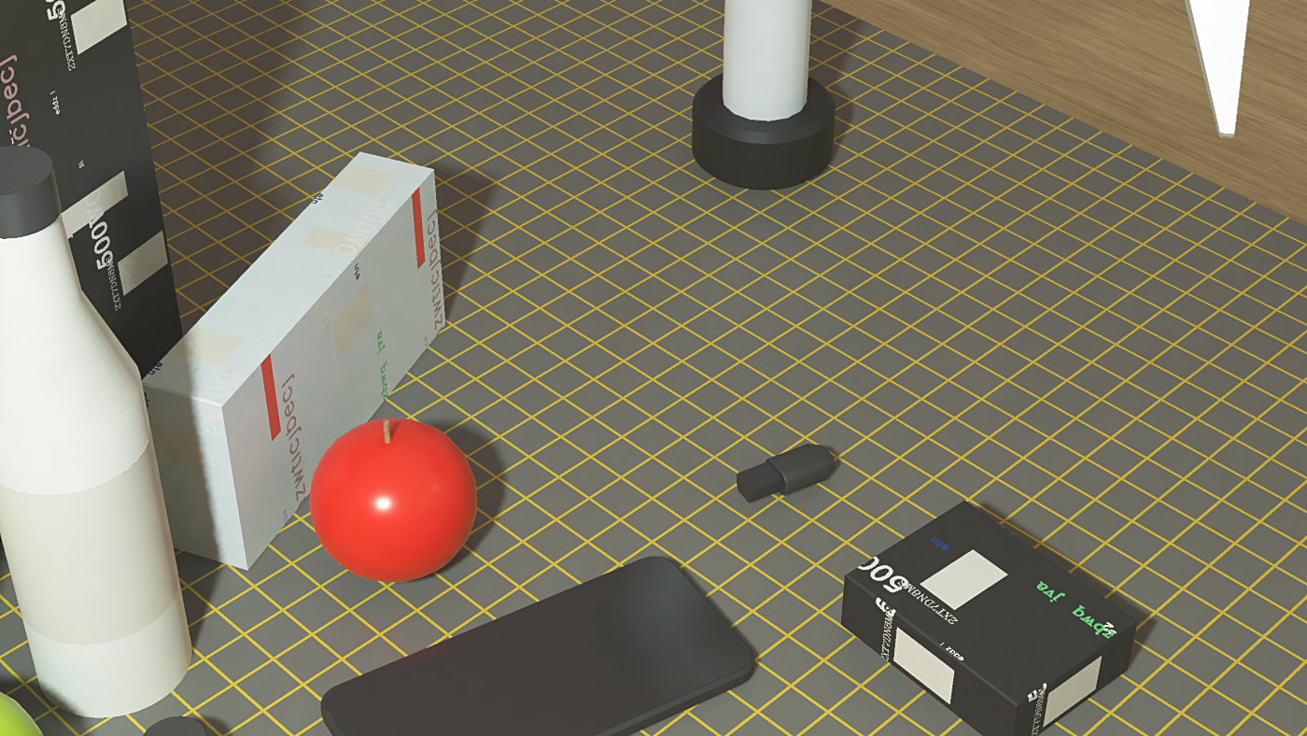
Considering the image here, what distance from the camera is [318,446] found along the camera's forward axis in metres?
0.92

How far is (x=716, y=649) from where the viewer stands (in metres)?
0.84

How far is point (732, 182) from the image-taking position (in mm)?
1104

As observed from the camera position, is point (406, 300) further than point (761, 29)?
No

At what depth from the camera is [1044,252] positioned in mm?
1063

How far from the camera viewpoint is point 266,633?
2.810 feet

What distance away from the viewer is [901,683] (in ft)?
2.74

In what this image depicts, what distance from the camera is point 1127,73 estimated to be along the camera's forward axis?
299.2cm

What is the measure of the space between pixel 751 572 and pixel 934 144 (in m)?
0.35

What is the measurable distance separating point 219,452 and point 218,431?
1.1 centimetres

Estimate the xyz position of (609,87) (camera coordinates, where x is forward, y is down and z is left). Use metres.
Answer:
(1.187, -0.156, 0.025)

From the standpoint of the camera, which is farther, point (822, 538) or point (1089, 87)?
point (1089, 87)

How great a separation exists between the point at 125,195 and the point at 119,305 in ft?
0.17

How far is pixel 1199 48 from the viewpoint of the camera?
764 mm

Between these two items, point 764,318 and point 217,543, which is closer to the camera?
point 217,543

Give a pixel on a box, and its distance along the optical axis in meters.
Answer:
[987, 624], 0.821 meters

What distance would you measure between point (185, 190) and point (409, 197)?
212mm

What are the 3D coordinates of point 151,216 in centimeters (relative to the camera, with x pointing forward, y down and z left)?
(91.2, -6.5, 21.5)

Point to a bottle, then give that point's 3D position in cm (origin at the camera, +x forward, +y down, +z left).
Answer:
[78, 474], at (74.7, 3.7, 20.1)
